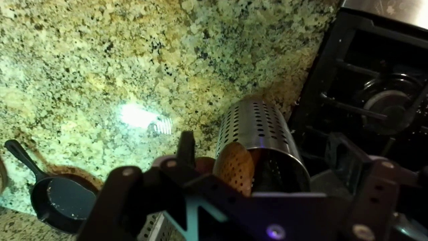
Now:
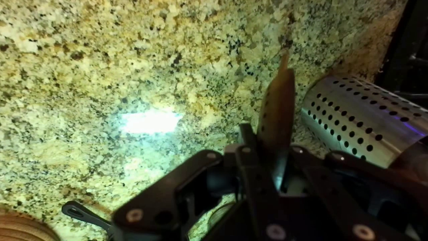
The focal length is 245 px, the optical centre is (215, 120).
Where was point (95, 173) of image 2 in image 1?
[39, 124]
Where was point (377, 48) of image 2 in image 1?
[292, 80]
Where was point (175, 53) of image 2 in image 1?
[108, 41]
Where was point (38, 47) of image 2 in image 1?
[15, 15]
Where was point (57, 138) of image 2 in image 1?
[17, 87]
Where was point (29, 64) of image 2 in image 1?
[7, 26]
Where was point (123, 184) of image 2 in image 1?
[59, 141]
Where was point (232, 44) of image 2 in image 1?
[154, 45]
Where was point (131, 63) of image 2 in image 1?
[75, 42]
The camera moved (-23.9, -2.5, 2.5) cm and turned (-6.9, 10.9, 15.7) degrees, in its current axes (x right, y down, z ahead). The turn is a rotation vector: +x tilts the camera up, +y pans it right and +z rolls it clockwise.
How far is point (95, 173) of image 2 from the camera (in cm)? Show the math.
In image 1: (39, 124)
Lens distortion: small
Without the rotation = (39, 124) rotated by (6.9, -10.9, -15.7) degrees = (-36, 156)
Shift in x = -36 - 95 = -131 px
Pixels from centre = -36 - 215 = -251 px
Depth = (focal length · move right - pixels from centre · move ahead) / shift = (245 · (-23.9) - (-251) · 2.5) / (-131) = (-5855.5 - (-627.5)) / (-131) = -5228 / (-131) = 39.9 cm
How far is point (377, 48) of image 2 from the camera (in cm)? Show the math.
In image 1: (292, 80)
Lens distortion: small
Without the rotation = (292, 80) rotated by (6.9, -10.9, -15.7) degrees = (228, 38)
Shift in x = 228 - 377 = -149 px
Pixels from centre = 228 - 215 = 13 px
Depth = (focal length · move right - pixels from centre · move ahead) / shift = (245 · (-23.9) - 13 · 2.5) / (-149) = (-5855.5 - 32.5) / (-149) = -5888 / (-149) = 39.5 cm
